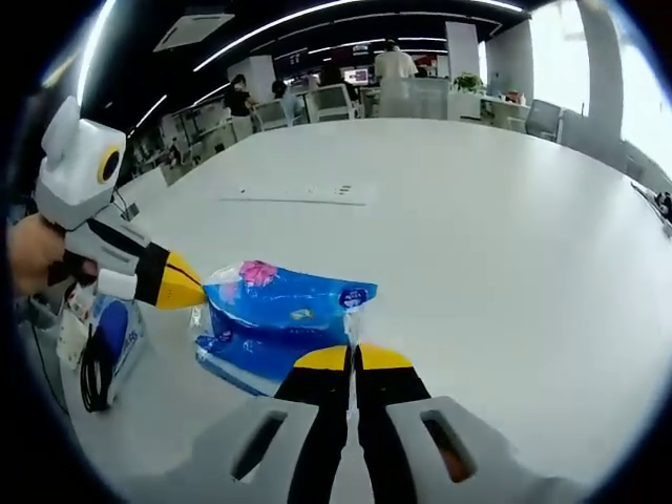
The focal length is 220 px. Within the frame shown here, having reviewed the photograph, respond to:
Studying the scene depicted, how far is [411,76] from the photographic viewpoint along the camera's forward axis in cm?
184.1

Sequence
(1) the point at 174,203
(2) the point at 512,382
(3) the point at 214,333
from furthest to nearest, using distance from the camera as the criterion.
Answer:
(1) the point at 174,203
(3) the point at 214,333
(2) the point at 512,382

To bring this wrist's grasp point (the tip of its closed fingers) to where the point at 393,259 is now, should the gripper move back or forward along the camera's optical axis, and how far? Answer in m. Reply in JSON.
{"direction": "forward", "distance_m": 0.068}

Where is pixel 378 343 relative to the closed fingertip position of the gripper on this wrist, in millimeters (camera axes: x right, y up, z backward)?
(10, -12, -12)

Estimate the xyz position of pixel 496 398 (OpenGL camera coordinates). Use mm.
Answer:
(94, -96, -90)

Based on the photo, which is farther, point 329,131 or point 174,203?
point 329,131

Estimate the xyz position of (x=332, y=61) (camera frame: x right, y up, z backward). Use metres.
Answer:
(-0.213, 2.642, -2.371)

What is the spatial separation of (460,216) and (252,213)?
27.6cm

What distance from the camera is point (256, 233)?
0.259 m

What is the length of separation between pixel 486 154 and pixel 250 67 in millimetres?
5644

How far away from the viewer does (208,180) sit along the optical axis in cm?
49.6

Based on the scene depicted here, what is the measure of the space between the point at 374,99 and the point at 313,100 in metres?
0.843

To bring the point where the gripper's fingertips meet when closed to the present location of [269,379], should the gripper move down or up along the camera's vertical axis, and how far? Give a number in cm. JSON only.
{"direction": "down", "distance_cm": 3.4}

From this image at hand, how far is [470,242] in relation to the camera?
0.195 metres

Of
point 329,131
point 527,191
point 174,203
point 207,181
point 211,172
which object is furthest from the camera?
point 329,131

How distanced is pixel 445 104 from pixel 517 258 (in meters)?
1.255

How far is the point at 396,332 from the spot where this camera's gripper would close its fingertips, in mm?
28

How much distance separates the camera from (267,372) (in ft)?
0.409

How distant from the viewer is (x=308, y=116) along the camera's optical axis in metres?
2.597

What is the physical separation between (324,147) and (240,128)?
3363 mm

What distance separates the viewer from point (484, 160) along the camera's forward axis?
0.344 m

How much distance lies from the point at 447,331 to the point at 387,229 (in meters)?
0.123

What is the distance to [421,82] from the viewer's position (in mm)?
1026

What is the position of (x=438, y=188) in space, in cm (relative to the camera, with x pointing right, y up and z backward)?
(12.4, 7.8, -27.8)

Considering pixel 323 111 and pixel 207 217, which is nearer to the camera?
pixel 207 217

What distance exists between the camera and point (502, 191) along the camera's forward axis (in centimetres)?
25.6

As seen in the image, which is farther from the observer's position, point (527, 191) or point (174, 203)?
point (174, 203)
